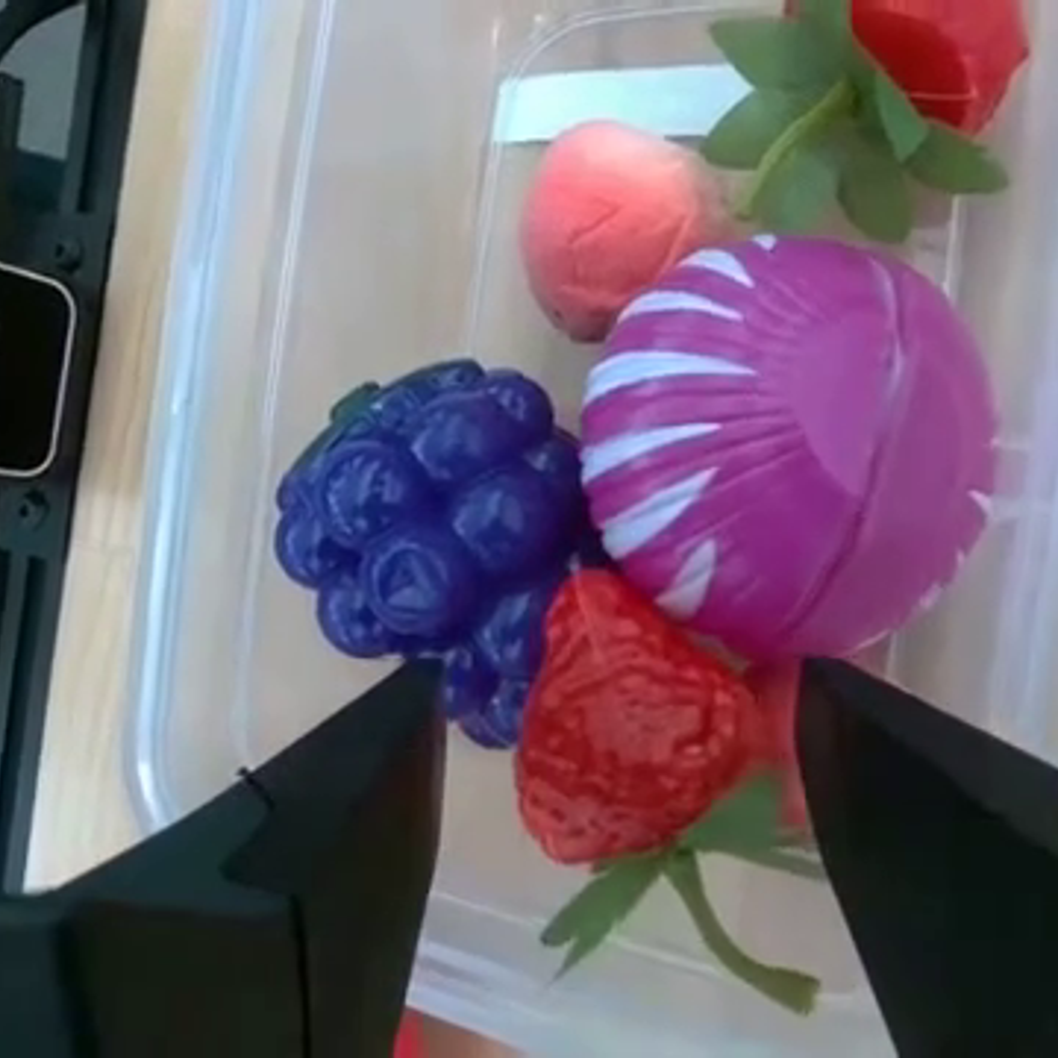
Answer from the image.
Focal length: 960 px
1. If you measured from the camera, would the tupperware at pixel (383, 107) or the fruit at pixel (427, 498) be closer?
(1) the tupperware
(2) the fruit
2
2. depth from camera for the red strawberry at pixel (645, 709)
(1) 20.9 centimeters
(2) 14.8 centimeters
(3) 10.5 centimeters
3
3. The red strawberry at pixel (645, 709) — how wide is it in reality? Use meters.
0.023 meters
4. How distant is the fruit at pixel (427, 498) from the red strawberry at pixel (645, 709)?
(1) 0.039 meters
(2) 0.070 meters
1
